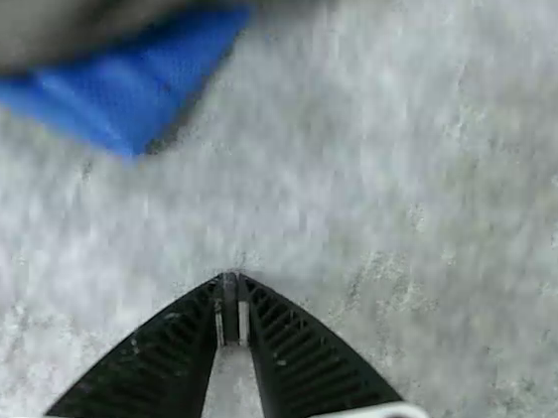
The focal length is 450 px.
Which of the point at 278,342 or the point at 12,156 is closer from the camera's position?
the point at 278,342

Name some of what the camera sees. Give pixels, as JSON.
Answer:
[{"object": "olive cloth", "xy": [67, 20]}]

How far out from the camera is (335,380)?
0.086m

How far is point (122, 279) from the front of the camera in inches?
5.11

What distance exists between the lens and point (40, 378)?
133mm

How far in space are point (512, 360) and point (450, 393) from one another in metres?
0.021

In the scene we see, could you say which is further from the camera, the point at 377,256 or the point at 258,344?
the point at 377,256

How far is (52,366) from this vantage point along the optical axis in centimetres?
13.3

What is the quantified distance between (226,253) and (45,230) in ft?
0.172

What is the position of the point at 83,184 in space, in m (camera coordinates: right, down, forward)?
(-0.055, -0.007, 0.125)

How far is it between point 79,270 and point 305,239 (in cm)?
6.6

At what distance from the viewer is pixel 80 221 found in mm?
126

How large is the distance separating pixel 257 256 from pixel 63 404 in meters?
0.065

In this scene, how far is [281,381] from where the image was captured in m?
0.087

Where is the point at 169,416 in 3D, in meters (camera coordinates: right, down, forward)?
(-0.019, 0.036, 0.078)

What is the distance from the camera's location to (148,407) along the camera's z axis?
0.258ft

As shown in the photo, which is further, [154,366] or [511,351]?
[511,351]

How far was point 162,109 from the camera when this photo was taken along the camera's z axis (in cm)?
12.0
